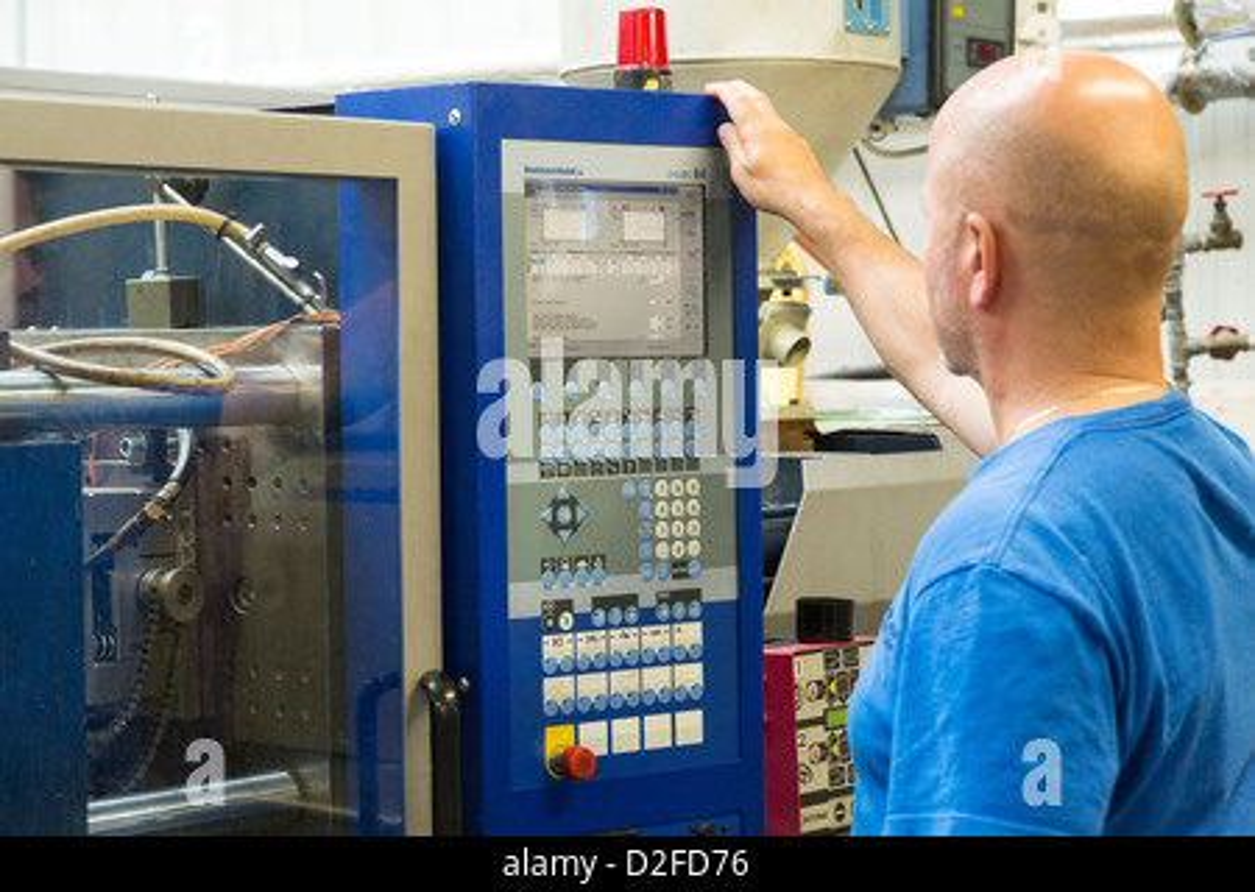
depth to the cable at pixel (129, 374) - 2.91 metres
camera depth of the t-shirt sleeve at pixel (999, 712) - 2.32 metres
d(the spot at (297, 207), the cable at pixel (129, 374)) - 0.28 metres
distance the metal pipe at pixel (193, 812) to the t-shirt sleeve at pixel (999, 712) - 1.05 metres
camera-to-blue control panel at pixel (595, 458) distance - 3.00 metres
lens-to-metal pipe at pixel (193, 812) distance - 2.96 metres
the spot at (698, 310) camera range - 3.09 metres
